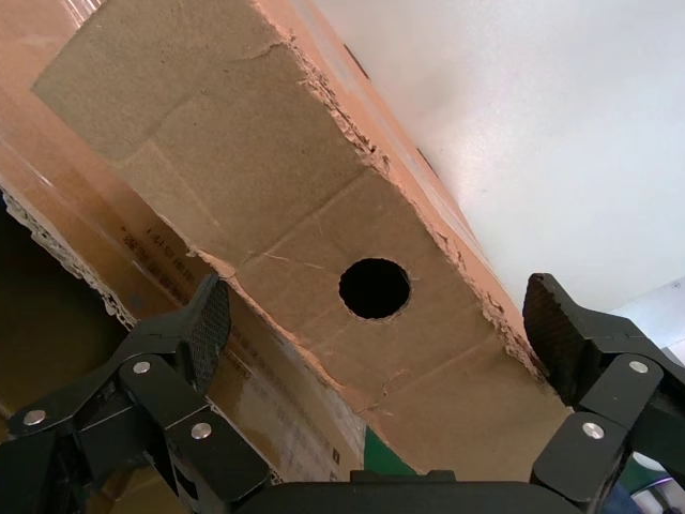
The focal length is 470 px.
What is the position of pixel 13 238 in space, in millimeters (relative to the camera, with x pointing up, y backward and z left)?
(16, -406, 290)

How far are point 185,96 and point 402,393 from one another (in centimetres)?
9.3

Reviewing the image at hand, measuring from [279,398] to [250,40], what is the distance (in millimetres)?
196

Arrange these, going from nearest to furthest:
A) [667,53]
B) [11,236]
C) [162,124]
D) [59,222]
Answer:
[162,124]
[59,222]
[667,53]
[11,236]

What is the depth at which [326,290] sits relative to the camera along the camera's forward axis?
0.118 meters

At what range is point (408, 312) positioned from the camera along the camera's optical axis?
4.71 inches

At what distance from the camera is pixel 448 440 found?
0.137m

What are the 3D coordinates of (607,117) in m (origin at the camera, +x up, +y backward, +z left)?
(0.096, -0.322, -0.183)

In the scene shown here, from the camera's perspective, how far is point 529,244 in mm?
371

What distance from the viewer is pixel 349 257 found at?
11.4 cm

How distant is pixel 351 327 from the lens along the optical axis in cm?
12.2

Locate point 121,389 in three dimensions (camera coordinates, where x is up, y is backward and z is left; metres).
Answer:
(-0.030, -0.104, 0.050)

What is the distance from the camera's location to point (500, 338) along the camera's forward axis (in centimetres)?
12.2

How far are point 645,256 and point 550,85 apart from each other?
0.568 ft

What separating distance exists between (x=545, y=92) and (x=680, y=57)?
3.40 inches

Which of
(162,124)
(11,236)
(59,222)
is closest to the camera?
(162,124)

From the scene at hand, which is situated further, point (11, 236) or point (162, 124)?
point (11, 236)

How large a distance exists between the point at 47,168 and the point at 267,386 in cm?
14.2

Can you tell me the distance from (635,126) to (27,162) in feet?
1.184

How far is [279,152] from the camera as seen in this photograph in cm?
10.4

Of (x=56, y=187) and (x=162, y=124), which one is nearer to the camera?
(x=162, y=124)

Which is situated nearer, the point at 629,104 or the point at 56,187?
the point at 56,187

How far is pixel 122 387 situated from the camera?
10.5 centimetres
